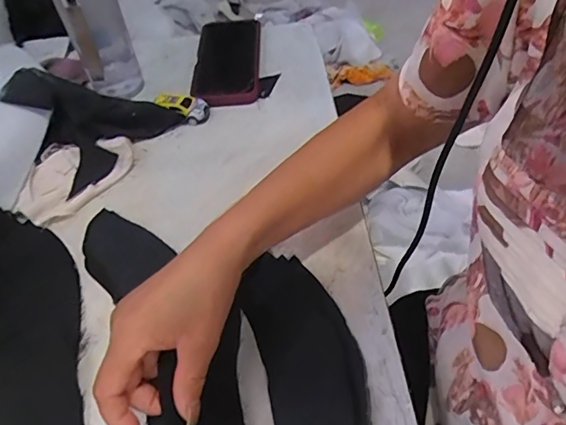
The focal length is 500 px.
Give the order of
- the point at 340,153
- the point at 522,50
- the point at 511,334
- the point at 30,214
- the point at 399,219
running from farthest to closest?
the point at 399,219
the point at 30,214
the point at 340,153
the point at 511,334
the point at 522,50

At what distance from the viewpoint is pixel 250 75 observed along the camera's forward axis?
0.585 m

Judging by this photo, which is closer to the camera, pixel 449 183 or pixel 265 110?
pixel 265 110

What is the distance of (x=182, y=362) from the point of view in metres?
0.309

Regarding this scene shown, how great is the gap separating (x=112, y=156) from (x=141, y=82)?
0.145 m

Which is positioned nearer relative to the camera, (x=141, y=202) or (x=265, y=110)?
(x=141, y=202)

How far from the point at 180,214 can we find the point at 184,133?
11.9cm

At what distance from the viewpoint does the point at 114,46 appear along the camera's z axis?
1.893ft

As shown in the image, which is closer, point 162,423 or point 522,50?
point 522,50

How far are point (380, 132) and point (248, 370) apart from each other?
0.688 ft

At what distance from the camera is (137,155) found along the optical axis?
0.531 metres

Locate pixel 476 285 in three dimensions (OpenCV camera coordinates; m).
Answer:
(0.124, 0.046, 0.320)

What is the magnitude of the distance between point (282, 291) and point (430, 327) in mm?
161

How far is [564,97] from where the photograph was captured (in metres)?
0.229

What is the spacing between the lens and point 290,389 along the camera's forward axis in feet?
1.177

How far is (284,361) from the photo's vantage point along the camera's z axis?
0.374 metres

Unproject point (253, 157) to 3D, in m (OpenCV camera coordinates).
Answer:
(-0.032, -0.058, 0.529)

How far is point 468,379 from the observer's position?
0.389 metres

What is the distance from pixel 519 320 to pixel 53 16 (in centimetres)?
122.6

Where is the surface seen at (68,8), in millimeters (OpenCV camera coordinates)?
(-219, -208, 509)

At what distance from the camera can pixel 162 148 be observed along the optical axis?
1.782 ft

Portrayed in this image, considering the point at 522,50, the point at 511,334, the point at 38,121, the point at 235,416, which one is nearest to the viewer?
the point at 522,50

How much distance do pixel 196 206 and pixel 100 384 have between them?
0.721 feet
